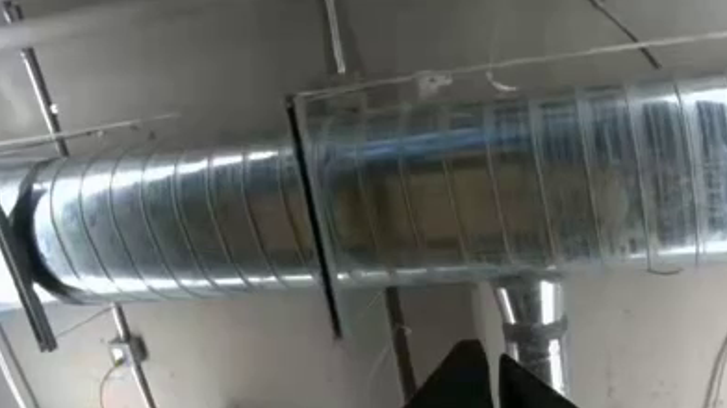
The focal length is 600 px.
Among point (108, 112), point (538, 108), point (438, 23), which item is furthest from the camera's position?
point (108, 112)

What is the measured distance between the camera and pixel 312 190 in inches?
74.94

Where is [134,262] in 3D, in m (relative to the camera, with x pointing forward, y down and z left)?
(2.251, 0.216, 0.817)

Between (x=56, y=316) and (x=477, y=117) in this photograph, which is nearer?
(x=477, y=117)

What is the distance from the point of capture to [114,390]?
324.4 centimetres

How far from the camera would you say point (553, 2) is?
199.7 centimetres

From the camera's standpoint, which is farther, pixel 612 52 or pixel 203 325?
pixel 203 325

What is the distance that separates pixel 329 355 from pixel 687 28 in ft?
6.35

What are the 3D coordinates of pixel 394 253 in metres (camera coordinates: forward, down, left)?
(1.946, 0.161, -0.103)

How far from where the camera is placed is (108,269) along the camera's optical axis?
2.29 meters

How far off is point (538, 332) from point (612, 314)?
567 mm

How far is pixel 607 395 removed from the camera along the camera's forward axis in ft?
7.68

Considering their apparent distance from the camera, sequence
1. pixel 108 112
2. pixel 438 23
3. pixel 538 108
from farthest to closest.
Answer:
pixel 108 112 → pixel 438 23 → pixel 538 108

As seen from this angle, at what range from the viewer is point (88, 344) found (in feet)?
10.51

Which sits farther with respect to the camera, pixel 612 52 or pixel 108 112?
pixel 108 112

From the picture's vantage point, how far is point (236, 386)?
9.750 feet

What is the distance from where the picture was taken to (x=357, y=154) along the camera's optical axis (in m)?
1.89

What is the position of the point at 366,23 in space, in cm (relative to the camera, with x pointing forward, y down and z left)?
(221.9, -63.9, -1.8)

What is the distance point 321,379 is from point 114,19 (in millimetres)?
1703

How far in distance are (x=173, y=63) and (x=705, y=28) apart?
1.96 metres

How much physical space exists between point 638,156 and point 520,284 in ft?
1.77

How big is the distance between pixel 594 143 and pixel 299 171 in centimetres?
91.4

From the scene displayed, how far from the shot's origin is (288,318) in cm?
276.4
